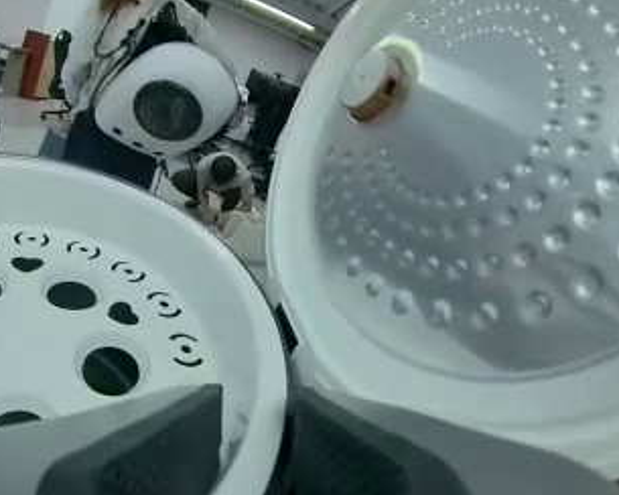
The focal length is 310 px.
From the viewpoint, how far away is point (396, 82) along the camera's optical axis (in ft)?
0.504

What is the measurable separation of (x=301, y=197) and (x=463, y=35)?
0.129 meters

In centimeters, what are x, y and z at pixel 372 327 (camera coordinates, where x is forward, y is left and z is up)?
(13.0, -2.7, -3.4)

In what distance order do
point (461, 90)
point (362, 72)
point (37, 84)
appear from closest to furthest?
point (461, 90), point (362, 72), point (37, 84)

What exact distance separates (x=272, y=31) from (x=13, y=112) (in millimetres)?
4385

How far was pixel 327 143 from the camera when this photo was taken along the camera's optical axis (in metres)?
0.196

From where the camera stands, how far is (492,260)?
10.0 centimetres

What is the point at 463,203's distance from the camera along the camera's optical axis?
114 mm

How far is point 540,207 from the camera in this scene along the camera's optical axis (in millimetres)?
90

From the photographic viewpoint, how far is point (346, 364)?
0.437 ft

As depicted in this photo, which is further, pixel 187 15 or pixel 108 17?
pixel 187 15

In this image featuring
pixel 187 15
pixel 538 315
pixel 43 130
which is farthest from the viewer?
pixel 43 130

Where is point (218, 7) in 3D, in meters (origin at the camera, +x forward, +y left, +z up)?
(4.202, 1.413, 4.112)

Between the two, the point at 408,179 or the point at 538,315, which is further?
the point at 408,179

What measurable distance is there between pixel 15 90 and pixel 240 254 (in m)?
4.146

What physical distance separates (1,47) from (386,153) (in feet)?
16.907

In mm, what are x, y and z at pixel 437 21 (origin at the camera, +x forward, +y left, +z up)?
(141, -73, 121)

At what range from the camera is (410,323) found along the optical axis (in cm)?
11.8

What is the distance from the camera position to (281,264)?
17.4cm

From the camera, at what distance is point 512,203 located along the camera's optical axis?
0.322 ft

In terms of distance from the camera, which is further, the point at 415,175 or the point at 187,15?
the point at 187,15

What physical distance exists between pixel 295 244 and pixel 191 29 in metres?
0.985

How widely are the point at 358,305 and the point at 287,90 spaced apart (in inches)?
244.32
